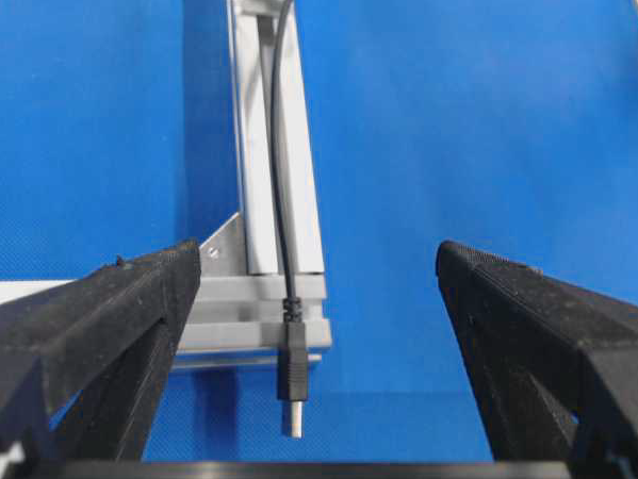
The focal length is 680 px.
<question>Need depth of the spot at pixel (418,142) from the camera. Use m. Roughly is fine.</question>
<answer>approx. 0.34 m</answer>
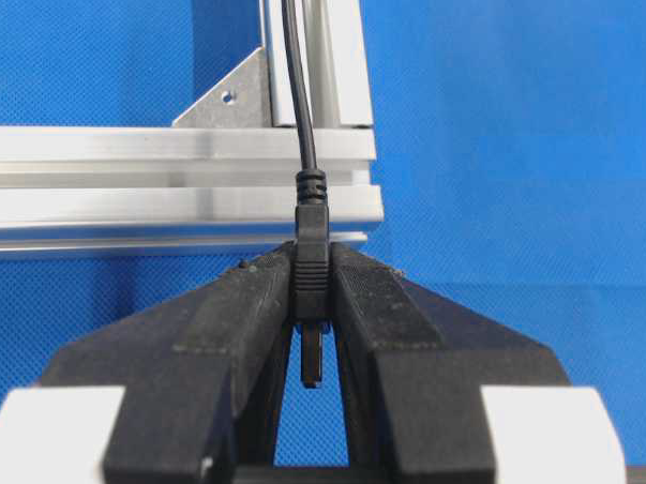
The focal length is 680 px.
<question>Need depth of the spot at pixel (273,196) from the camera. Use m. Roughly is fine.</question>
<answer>approx. 0.19 m</answer>
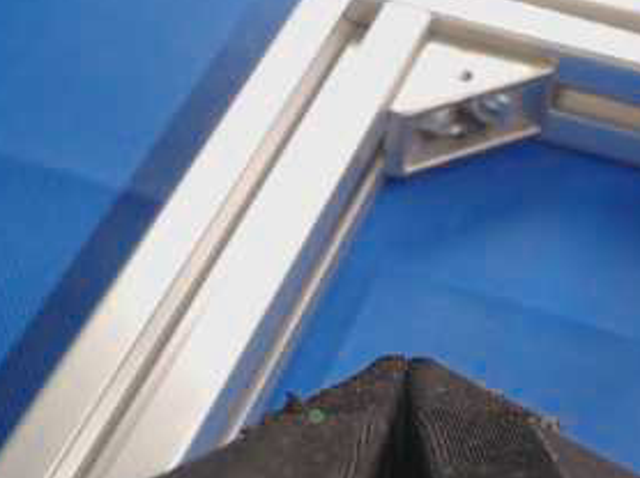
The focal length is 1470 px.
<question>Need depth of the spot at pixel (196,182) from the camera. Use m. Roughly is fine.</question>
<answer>approx. 0.28 m</answer>
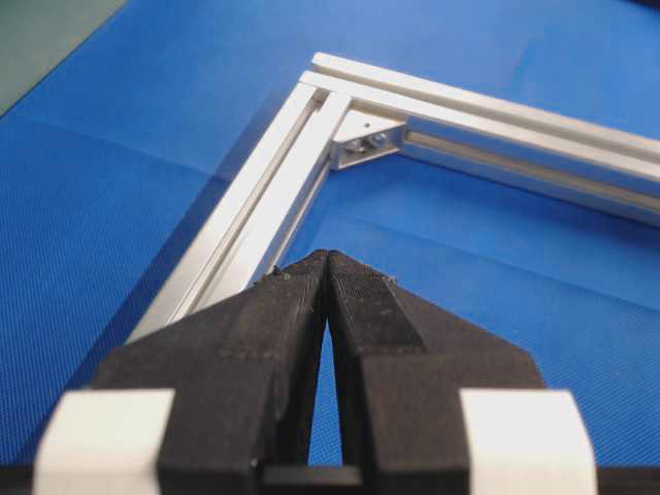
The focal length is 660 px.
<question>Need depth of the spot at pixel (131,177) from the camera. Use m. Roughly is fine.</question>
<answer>approx. 0.31 m</answer>
